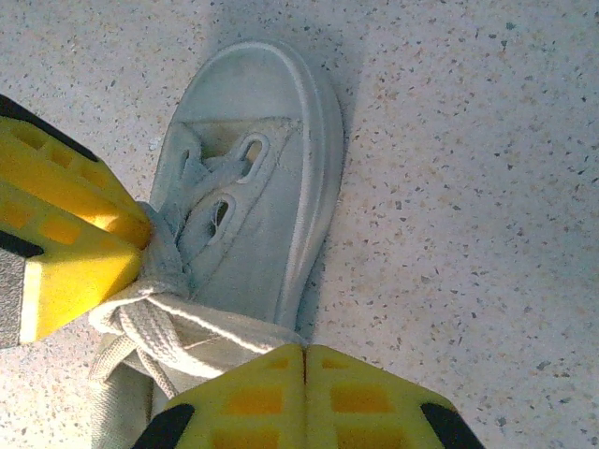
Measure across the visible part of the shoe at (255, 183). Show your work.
True size ≈ 15.5 cm
Edge pixels: (166, 397), (306, 63)
Size in the image = √((306 - 166)² + (397 - 63)²) = 362 px
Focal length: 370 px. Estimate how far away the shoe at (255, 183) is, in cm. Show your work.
Distance = focal length · true size / size in the image = 370 · 15.5 / 362 = 15.8 cm
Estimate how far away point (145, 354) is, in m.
0.134
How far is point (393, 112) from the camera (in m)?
0.198
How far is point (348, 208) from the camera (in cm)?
20.0
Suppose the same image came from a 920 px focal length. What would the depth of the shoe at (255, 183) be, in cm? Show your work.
Distance = focal length · true size / size in the image = 920 · 15.5 / 362 = 39.4 cm
